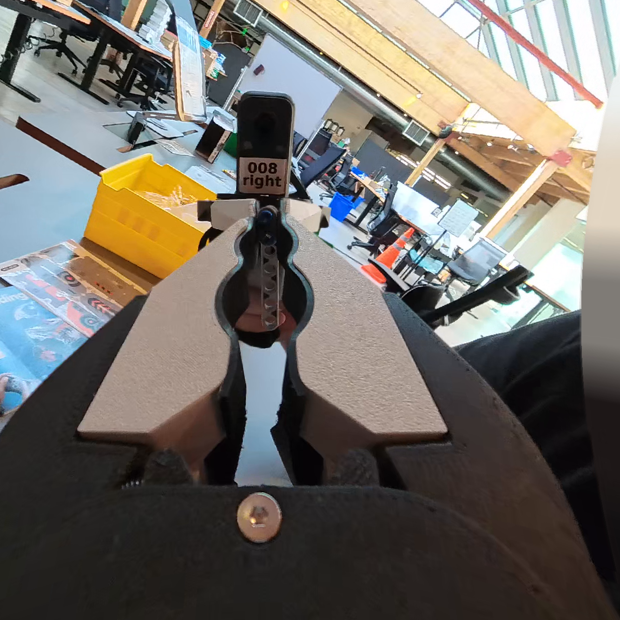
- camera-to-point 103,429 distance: 6.5 cm
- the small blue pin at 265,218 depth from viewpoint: 13.8 cm
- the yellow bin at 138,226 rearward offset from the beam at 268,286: 34.2 cm
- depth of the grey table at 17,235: 41.4 cm
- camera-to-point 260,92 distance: 26.5 cm
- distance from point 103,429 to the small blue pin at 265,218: 9.3 cm
